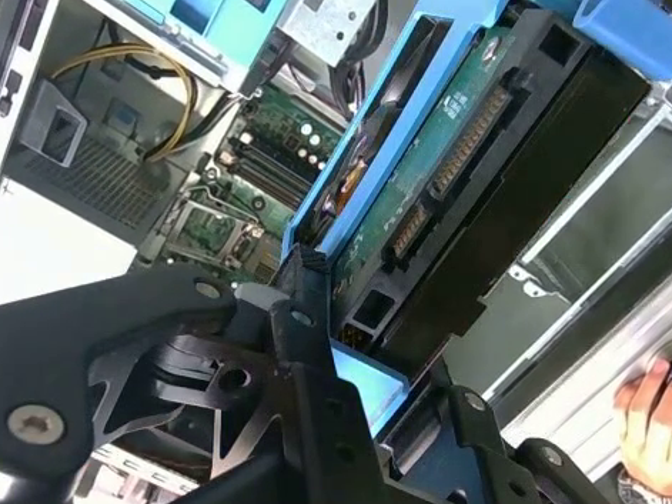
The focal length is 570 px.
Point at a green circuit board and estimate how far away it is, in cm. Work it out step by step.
Pixel: (447, 119)
Endpoints: (334, 296), (505, 28)
Span in pixels = √((505 − 334)² + (296 − 28)²) = 318 px
True span ≈ 7.0 cm
Depth = focal length × true span / span in pixels = 570 × 7.0 / 318 = 12.5 cm
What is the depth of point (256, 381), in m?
0.109
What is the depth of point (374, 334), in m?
0.133
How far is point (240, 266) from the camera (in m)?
0.484
